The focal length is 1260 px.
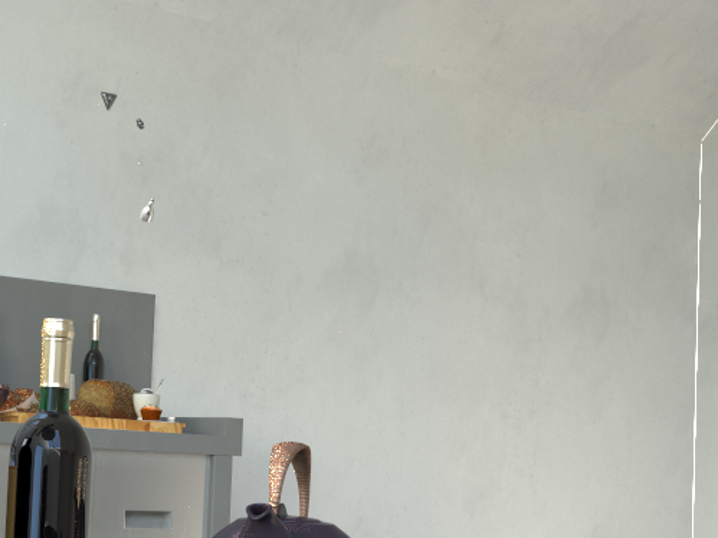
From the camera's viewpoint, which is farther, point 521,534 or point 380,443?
point 521,534

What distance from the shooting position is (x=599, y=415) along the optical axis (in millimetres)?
4853

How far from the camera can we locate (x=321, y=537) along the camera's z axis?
1.35m

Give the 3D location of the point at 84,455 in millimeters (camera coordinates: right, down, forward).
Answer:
(-293, 198, 1308)

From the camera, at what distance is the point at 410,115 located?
4.47 metres

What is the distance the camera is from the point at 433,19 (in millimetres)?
4376

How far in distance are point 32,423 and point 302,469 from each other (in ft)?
1.13

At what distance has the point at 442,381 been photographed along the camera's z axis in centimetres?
443

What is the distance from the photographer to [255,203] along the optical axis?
13.3 ft

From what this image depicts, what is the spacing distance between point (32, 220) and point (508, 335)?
6.03ft

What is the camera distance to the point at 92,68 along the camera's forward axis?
3.77 m

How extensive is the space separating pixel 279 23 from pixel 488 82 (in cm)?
89

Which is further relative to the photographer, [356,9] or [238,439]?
[356,9]

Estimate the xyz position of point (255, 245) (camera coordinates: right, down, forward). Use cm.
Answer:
(-33, -8, 404)

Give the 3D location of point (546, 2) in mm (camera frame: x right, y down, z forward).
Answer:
(637, -904, 4519)

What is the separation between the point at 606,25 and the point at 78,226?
2.11 meters

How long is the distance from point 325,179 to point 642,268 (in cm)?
148

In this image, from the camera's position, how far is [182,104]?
12.9 ft

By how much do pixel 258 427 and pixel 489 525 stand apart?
3.34ft

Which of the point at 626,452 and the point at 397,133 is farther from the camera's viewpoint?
the point at 626,452

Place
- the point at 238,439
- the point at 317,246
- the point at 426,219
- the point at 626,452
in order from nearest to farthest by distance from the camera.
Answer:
the point at 238,439 < the point at 317,246 < the point at 426,219 < the point at 626,452

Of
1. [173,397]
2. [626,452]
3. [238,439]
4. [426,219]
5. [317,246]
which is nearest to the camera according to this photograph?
[238,439]

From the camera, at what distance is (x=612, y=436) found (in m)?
4.88
